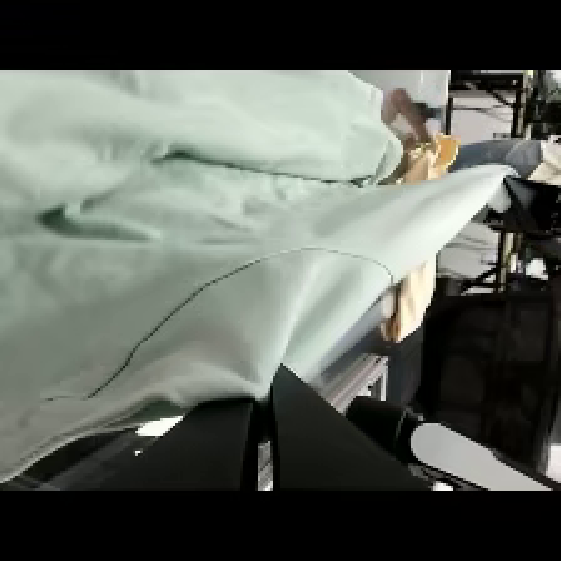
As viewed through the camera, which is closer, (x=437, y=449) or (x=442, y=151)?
(x=437, y=449)

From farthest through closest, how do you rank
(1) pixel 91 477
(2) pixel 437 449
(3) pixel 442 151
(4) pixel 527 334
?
(4) pixel 527 334 > (3) pixel 442 151 > (2) pixel 437 449 > (1) pixel 91 477

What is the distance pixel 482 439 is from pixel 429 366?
25.0 centimetres

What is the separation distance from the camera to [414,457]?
0.737 metres

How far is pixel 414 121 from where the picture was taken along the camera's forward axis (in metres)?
0.979

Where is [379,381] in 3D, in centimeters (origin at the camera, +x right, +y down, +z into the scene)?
(18.4, 14.3, 93.7)

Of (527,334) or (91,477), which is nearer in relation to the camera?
(91,477)

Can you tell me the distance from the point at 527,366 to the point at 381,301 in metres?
0.913

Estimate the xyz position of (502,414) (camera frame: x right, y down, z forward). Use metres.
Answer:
(0.676, 0.350, 1.688)

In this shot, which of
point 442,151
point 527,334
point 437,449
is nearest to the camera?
point 437,449

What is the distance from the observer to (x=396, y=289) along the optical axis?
1011 mm

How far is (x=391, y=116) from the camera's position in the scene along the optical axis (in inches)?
34.45

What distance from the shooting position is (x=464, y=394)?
1.748 m

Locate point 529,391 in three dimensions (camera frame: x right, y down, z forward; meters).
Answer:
(0.736, 0.280, 1.651)

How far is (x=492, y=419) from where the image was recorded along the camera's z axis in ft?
5.591

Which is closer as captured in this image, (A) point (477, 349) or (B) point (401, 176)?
(B) point (401, 176)

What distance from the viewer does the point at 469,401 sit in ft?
5.707

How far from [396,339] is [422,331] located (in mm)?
242

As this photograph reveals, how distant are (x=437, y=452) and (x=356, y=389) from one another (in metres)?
0.142

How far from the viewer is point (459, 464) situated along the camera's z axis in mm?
714

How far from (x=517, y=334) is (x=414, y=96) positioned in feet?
3.122

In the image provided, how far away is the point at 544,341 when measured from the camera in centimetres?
163.1

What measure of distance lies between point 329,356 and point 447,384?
44.20 inches
